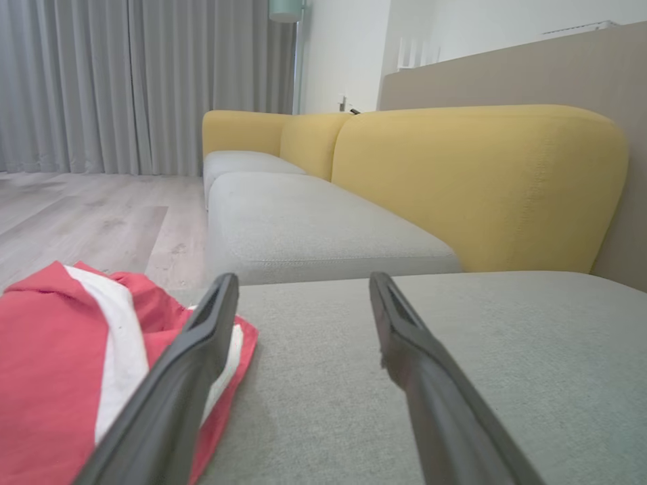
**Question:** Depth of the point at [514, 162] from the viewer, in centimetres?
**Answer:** 74.4 centimetres.

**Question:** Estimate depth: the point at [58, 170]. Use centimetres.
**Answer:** 295.3 centimetres.

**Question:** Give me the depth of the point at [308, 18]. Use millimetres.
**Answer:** 2975 millimetres.

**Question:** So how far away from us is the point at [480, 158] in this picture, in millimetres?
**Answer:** 824 millimetres.

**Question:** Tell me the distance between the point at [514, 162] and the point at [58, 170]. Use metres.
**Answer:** 3.697 metres.

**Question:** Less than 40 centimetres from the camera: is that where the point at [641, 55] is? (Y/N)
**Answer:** N.

